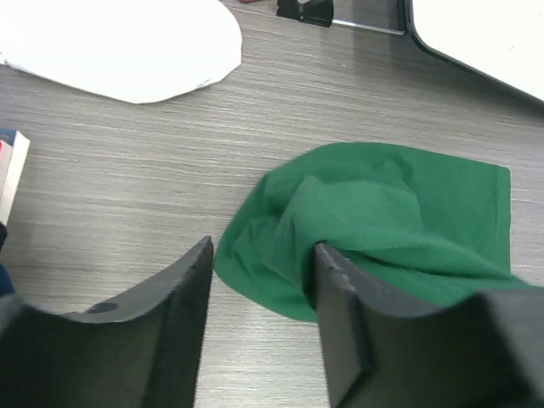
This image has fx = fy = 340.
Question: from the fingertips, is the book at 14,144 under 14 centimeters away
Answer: No.

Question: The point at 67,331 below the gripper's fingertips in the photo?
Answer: Yes.

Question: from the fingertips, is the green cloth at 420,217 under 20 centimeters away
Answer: No.

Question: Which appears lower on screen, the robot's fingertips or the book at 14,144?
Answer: The robot's fingertips.

